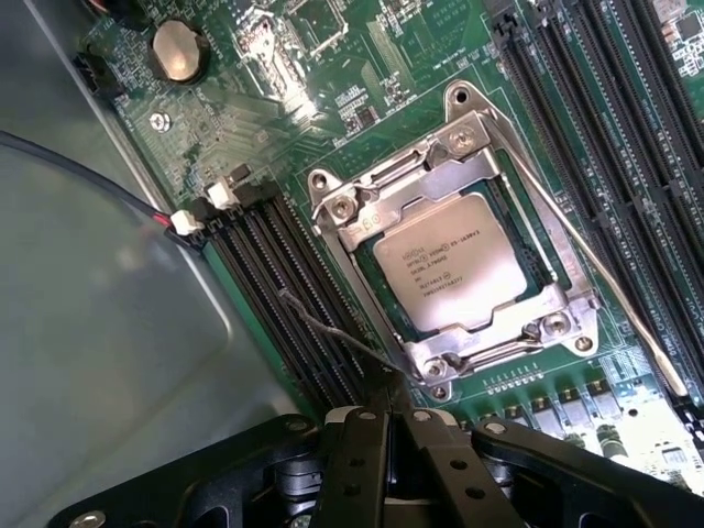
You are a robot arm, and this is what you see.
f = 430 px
Q: What is the distance between the camera and the cpu near 450,264?
A) 22.0cm
B) 32.3cm
C) 47.5cm
D) 15.0cm
A: D
Q: From where this photo was taken, how far away is the metal socket bracket near 341,202?
A) 5.6cm
B) 15.6cm
C) 9.3cm
A: B
Q: How far does the camera sit from the point at 75,425?
A) 11.7cm
B) 5.9cm
A: A
Q: Tell me the distance between the cpu near 450,264 and the metal socket bracket near 341,202.
A) 9.2cm
B) 4.4cm
C) 3.1cm
D) 6.4cm
A: B
Q: Which one is closer up, the point at 410,207 or the point at 199,454?
A) the point at 410,207
B) the point at 199,454
A: B
Q: Does the point at 642,216 or the point at 231,74 sit farther from the camera?
A) the point at 231,74
B) the point at 642,216
A: A
Q: Are the camera and the point at 686,311 separated by more than 20cm?
A) Yes
B) No
A: B
Q: Could you estimate how far the point at 590,196 is from the camera?
A) 13.5cm
B) 28.6cm
A: A
